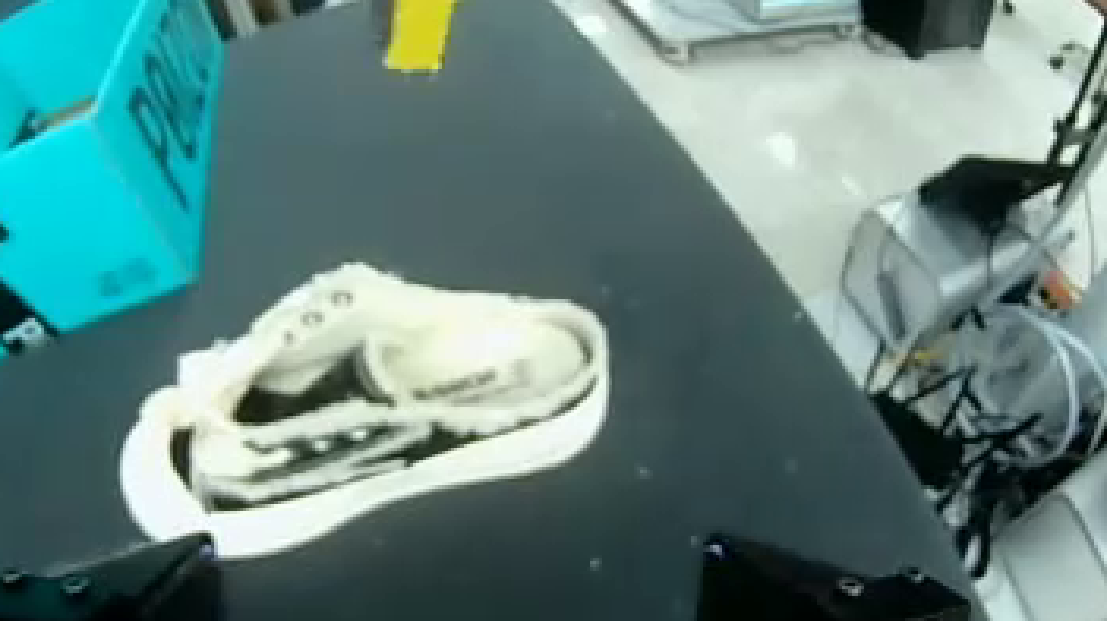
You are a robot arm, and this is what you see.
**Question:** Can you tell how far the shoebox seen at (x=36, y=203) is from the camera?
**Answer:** 369 millimeters.

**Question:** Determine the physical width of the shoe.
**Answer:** 114 millimeters.

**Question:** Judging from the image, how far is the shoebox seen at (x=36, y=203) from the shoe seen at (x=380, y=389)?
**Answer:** 270 millimeters.

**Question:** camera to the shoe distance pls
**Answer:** 304 millimeters.

